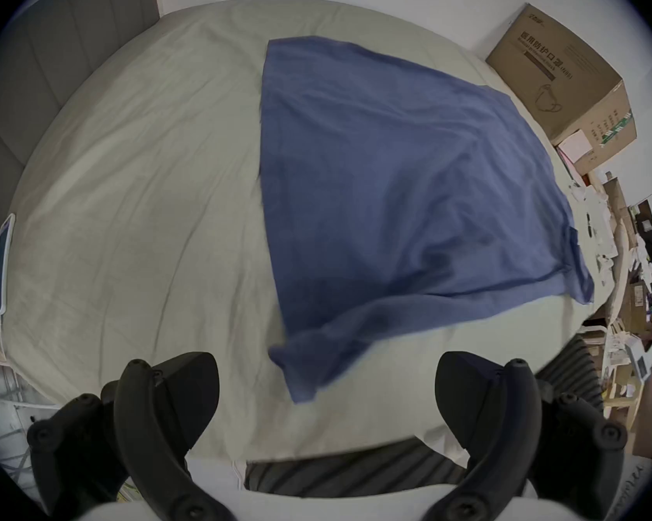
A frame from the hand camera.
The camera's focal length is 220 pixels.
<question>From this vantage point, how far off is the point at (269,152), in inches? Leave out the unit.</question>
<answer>6.9</answer>
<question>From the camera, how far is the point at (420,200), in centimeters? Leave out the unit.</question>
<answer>19.0</answer>
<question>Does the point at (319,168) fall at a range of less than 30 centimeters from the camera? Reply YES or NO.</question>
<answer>YES</answer>
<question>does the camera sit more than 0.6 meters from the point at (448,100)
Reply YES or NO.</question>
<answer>NO</answer>
